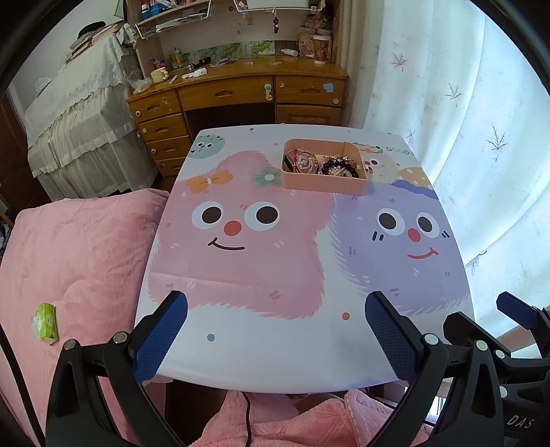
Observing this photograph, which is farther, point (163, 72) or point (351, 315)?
point (163, 72)

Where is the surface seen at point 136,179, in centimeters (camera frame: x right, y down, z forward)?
(-94.8, -37.0, 120.2)

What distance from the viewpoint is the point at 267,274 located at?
34.6 cm

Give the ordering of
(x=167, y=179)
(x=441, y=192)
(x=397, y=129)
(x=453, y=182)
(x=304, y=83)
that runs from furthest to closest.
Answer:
(x=167, y=179), (x=304, y=83), (x=397, y=129), (x=441, y=192), (x=453, y=182)

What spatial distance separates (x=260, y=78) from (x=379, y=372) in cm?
109.8

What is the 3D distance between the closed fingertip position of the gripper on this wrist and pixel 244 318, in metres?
0.21

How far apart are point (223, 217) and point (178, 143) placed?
3.238ft

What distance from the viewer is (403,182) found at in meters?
0.45

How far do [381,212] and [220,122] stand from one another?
1116mm

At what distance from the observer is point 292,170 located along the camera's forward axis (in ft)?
1.47

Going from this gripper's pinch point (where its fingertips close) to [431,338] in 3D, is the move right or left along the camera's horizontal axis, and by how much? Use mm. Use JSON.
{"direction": "right", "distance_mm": 66}

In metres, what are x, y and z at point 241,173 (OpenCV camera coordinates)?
(-0.075, -0.139, 0.475)

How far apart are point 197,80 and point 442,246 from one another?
1.14 metres

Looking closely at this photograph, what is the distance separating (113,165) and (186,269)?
129.3 centimetres

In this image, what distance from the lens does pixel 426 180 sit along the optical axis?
1.491ft

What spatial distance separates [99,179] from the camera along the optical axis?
1155 mm

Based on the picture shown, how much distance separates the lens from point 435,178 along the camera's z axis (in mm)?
430

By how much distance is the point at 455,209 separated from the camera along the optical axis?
0.35 m

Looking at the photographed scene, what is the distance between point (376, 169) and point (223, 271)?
0.43 metres

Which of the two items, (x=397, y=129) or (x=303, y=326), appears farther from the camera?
(x=397, y=129)

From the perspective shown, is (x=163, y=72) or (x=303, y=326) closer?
(x=303, y=326)

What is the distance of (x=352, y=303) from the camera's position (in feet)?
1.03

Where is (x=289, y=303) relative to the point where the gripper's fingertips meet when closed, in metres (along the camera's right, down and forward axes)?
(0.024, 0.075, 0.189)

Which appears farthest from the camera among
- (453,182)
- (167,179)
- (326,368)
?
(167,179)

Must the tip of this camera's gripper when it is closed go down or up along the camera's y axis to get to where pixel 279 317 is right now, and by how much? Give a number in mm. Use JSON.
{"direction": "down", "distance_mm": 94}

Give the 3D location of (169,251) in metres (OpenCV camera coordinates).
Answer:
(-0.204, 0.035, 0.377)

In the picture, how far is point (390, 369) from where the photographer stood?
9.77 inches
